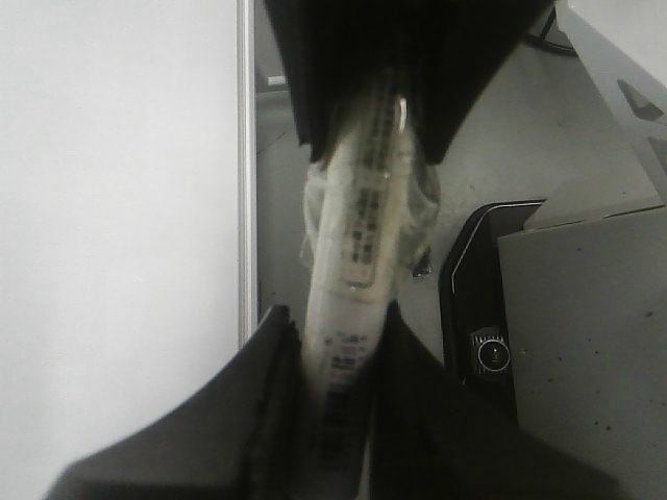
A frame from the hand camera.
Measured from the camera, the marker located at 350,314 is 10.6 centimeters away.
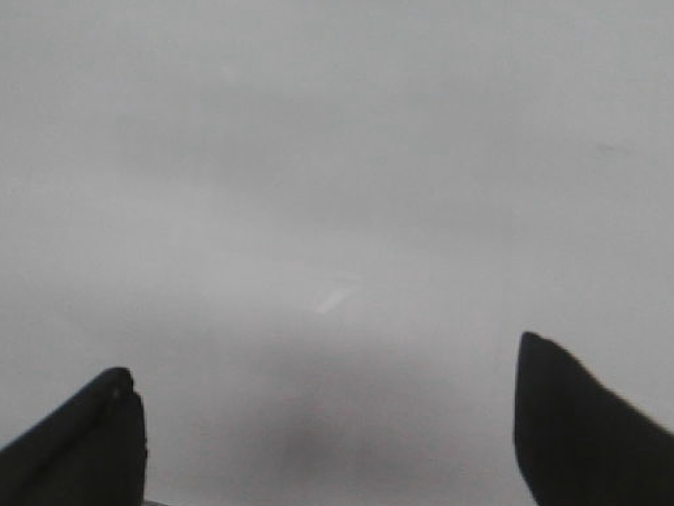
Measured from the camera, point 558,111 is 23.0 centimeters away.
